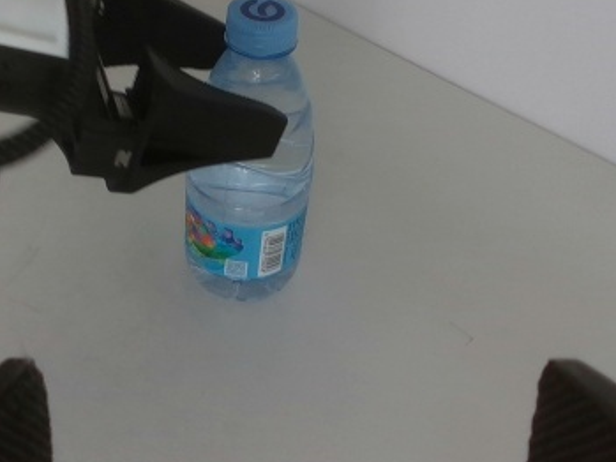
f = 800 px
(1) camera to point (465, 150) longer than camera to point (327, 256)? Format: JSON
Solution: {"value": true}
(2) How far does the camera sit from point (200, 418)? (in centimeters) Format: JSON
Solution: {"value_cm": 37.8}
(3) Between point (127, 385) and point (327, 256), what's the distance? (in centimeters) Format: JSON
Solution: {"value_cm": 14.4}
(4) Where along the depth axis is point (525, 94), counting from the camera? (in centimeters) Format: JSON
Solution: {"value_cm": 59.3}
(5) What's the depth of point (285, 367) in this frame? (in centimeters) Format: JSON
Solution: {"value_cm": 40.8}
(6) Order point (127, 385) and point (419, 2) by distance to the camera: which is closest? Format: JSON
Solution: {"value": "point (127, 385)"}
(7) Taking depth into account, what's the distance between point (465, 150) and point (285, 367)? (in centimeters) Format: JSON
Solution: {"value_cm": 23.8}
